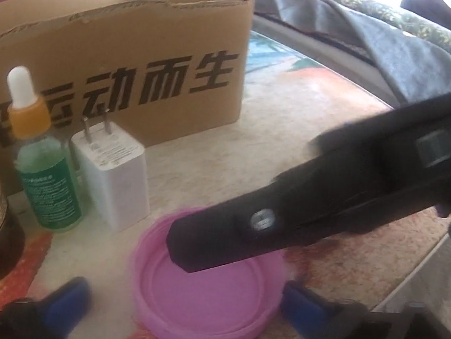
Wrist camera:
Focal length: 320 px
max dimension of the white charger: 6.0 cm
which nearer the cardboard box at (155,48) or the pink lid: the pink lid
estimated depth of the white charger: 15.2 cm
